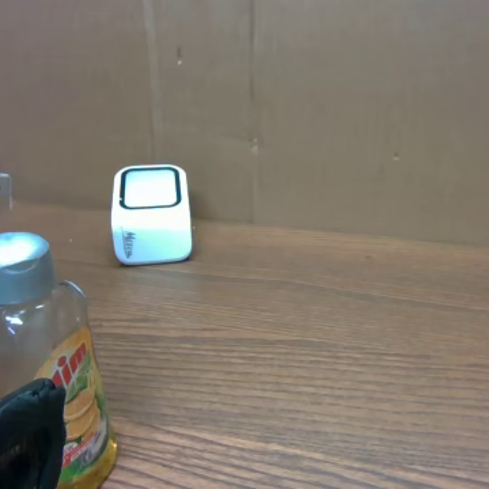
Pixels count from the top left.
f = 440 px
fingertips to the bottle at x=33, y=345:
7.0 inches.
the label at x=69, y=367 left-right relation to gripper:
Left.
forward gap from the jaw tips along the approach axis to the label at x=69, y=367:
4.3 inches.
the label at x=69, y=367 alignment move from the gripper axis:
4.7 inches left; 3.3 inches down.
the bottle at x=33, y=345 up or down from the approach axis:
Down.
